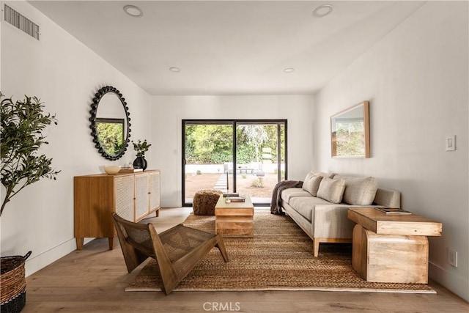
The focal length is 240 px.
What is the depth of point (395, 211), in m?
2.23
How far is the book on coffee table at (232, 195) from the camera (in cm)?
382.6
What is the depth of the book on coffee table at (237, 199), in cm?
345.3
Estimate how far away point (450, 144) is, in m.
1.89
